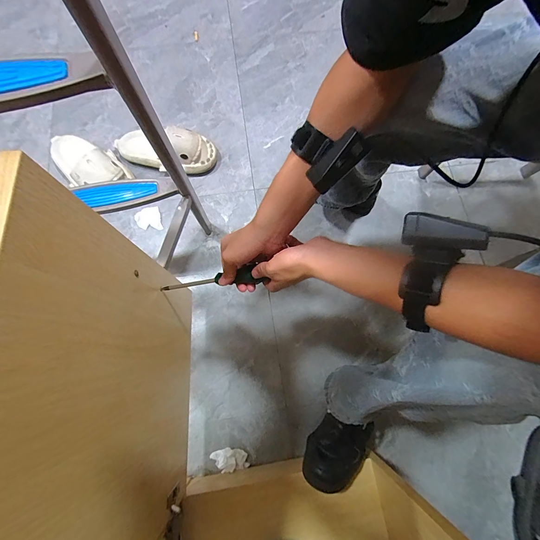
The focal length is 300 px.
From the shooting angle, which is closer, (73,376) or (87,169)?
(73,376)

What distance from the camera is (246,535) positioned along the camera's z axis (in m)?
0.557

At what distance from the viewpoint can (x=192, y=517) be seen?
551mm

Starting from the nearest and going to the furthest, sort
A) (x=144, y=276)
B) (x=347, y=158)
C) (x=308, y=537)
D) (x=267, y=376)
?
(x=347, y=158) < (x=144, y=276) < (x=308, y=537) < (x=267, y=376)

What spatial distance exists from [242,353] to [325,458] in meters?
0.291

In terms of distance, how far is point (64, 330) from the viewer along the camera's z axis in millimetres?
256

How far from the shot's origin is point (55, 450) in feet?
0.789

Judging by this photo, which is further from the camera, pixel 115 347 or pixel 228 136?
pixel 228 136

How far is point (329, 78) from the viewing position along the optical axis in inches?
13.20

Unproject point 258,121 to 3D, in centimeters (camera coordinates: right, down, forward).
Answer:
(-3.6, -45.3, 90.3)

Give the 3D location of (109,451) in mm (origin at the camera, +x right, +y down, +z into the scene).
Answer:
(-172, 195, 317)

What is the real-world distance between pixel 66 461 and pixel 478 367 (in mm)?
381

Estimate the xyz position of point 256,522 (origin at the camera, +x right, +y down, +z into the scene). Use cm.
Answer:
(-2.5, 48.1, 56.2)

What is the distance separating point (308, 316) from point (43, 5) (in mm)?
1313

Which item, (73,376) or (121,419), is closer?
(73,376)

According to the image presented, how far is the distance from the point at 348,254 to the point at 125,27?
1.170 m

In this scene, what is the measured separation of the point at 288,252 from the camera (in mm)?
373

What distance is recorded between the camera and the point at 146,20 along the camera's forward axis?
38.93 inches

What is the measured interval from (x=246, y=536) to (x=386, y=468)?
0.294 m

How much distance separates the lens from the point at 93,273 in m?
0.303

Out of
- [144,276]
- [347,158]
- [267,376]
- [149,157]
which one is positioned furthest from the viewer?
[149,157]

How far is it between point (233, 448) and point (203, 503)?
0.124 meters

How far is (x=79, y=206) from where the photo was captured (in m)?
0.285
